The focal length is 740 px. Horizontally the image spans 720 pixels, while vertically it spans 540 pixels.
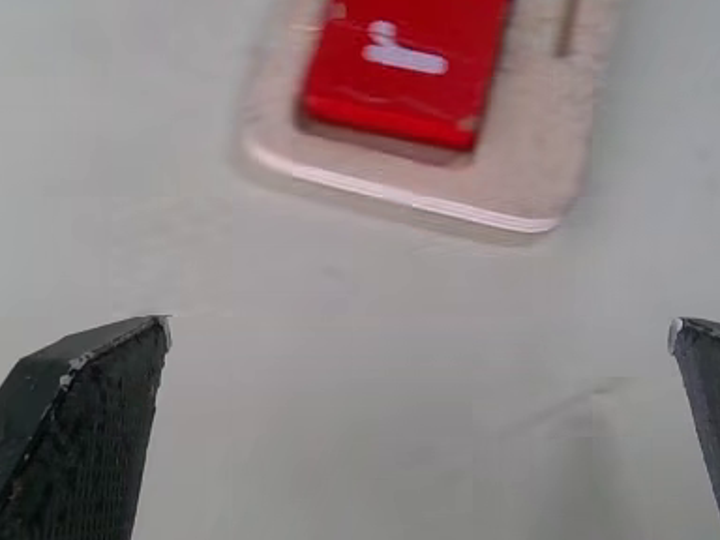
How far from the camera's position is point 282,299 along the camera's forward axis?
0.120m

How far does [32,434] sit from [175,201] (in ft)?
0.216

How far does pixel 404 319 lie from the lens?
120 mm

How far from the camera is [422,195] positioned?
0.124 m

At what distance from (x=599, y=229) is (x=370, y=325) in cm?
4.1

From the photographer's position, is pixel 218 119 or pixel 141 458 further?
pixel 218 119

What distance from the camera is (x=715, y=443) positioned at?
0.089 meters

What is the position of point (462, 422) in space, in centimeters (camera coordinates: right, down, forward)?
(1.6, 2.4, 11.5)

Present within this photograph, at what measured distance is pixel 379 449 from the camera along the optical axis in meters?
0.113

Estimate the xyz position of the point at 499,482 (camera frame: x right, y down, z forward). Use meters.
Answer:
(0.021, 0.032, 0.111)

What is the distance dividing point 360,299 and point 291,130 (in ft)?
0.104

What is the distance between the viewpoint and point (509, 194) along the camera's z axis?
0.123 m

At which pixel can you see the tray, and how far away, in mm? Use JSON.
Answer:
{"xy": [540, 156], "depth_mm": 124}

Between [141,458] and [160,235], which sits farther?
[160,235]

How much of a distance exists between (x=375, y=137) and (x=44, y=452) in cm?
7.8

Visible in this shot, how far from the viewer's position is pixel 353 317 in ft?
0.393

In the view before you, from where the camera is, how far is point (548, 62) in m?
0.129
